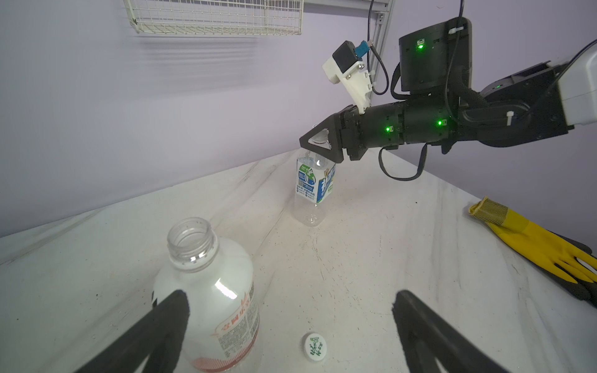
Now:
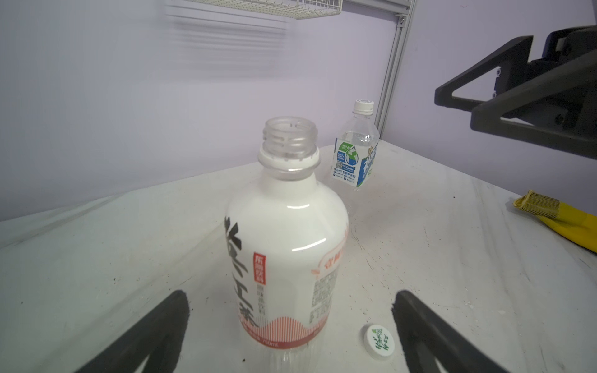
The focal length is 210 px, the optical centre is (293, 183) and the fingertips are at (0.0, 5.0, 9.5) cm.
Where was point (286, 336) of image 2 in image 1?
[210, 366]
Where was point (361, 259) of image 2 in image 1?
[316, 270]
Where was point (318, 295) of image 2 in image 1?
[227, 342]
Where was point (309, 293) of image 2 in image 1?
[215, 344]
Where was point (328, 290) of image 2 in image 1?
[238, 335]
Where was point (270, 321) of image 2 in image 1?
[193, 359]
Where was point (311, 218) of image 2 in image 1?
[210, 298]
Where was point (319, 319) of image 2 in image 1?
[238, 351]
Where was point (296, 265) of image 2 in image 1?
[197, 333]
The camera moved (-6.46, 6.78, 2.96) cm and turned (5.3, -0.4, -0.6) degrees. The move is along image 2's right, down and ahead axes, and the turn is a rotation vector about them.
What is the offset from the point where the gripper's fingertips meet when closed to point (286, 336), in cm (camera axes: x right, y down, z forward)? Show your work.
Same point in image 1: (210, 366)
Lens distortion: small
Corrected for the turn = (210, 366) rotated by (-5.3, 0.4, 0.6) degrees = (202, 402)
Parallax in x = 202 - 286 = -84 px
Pixels from centre = 202 - 293 = -91 px
Depth = (focal length * move right - pixels from centre * move ahead) / parallax = (210 * (-6.46) - (-91) * 2.96) / (-84) = (-1356.6 - (-269.36)) / (-84) = -1087.24 / (-84) = 12.9 cm
Right of the camera ~ -0.5 cm
Down from the camera ~ 8.8 cm
From the fingertips = (right, down, depth) - fingertips = (-0.5, 8.8, 12.9) - (0.0, 5.0, 9.5) = (-0.5, 3.8, 3.4) cm
Between the fingers? no
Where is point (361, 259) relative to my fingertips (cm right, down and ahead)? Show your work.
Same point in image 1: (316, 270)
Lens distortion: small
Corrected for the turn = (316, 270) rotated by (-5.3, 0.4, 0.6) degrees = (317, 294)
Parallax in x = 317 - 361 = -44 px
Pixels from centre = 317 - 293 = 24 px
Depth = (focal length * move right - pixels from centre * move ahead) / parallax = (210 * (-6.46) - 24 * 2.96) / (-44) = (-1356.6 - 71.04) / (-44) = -1427.64 / (-44) = 32.4 cm
Right of the camera ~ 10.5 cm
Down from the camera ~ 11.0 cm
From the fingertips = (right, down, depth) - fingertips = (10.5, 11.0, 32.4) - (0.0, 5.0, 9.5) = (10.5, 6.0, 22.9) cm
Between the fingers? no
